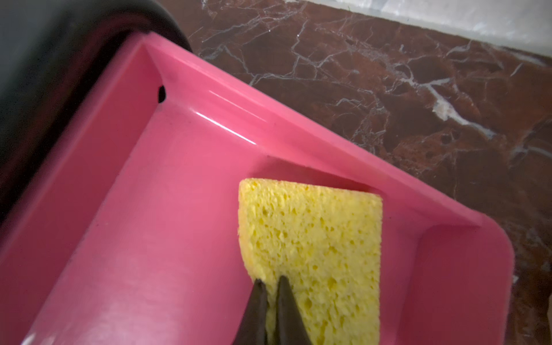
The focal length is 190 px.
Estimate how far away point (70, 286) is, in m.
0.103
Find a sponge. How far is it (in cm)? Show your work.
Pixel: (313, 238)
Edges: (243, 260), (380, 264)
Size in the image = sqrt((380 - 243)^2 + (264 - 260)^2) = 137 px
Real size ≈ 7.4 cm
Distance = focal length * real size / size in the image = 190 * 7.4 / 137 = 10.3 cm
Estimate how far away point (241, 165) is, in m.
0.125
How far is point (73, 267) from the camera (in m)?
0.104
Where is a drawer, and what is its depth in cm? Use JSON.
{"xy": [179, 179], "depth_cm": 11.8}
